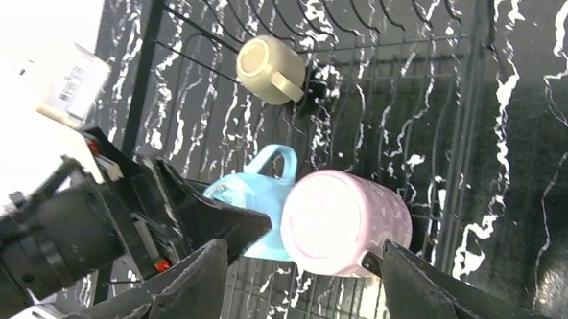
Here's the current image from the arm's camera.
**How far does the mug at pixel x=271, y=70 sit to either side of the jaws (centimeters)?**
3.3 centimeters left

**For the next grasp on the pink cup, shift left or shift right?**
right

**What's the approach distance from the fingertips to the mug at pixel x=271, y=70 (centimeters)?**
~26.9 centimeters

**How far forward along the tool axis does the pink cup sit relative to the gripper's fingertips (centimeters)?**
~9.4 centimeters

